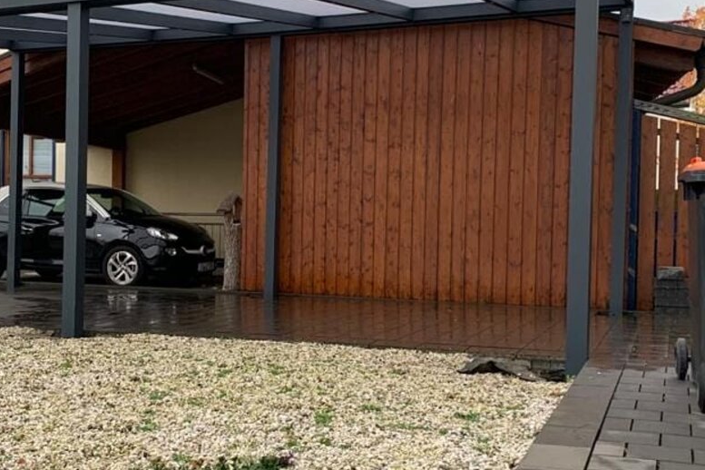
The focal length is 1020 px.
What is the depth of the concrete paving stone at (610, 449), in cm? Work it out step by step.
Endpoints: (594, 447), (626, 450)
Actual span ≈ 14.5 cm
Apparent span = √((626 − 594)² + (450 − 447)²) = 32 px
Distance from the camera = focal length × actual span / apparent span = 1020 × 14.5 / 32 = 462.2 cm
